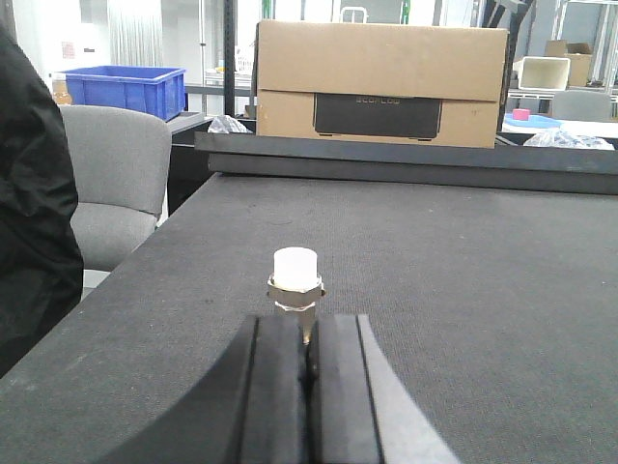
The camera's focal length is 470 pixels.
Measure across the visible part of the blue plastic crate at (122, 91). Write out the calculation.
Actual span: about 37.2 cm
Endpoints: (67, 89), (184, 95)
Span in pixels = sqrt((184 - 67)^2 + (95 - 89)^2) = 117 px
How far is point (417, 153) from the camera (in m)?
0.88
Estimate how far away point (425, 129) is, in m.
0.88
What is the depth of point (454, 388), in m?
0.37
